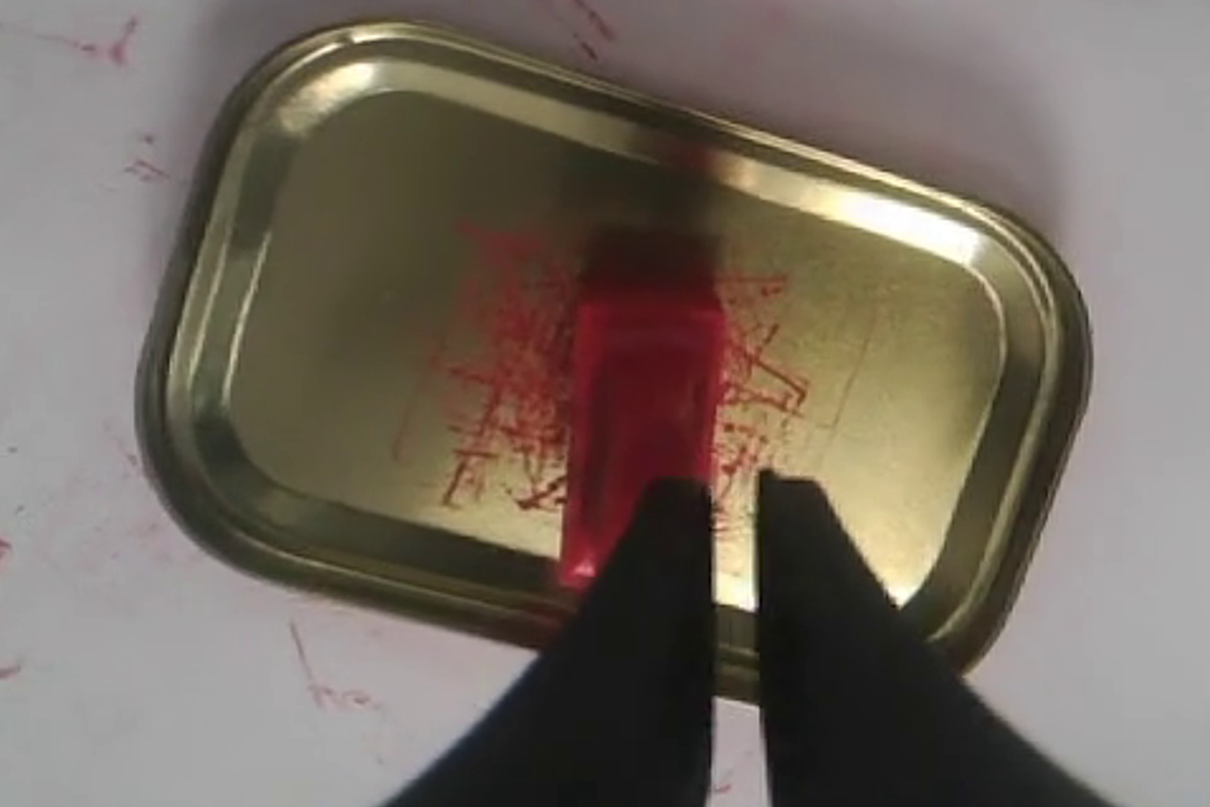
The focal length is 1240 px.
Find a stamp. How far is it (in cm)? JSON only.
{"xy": [646, 355], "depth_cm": 17.1}
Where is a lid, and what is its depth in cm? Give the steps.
Pixel: (196, 322)
Edges: (174, 245), (1043, 522)
Apparent span = sqrt((1043 - 174)^2 + (522 - 245)^2) = 912 px
Physical span ≈ 13.6 cm
Depth = focal length * physical span / apparent span = 1240 * 13.6 / 912 = 18.5 cm
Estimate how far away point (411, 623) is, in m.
0.191
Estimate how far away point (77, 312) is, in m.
0.182
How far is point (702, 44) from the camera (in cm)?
18.7
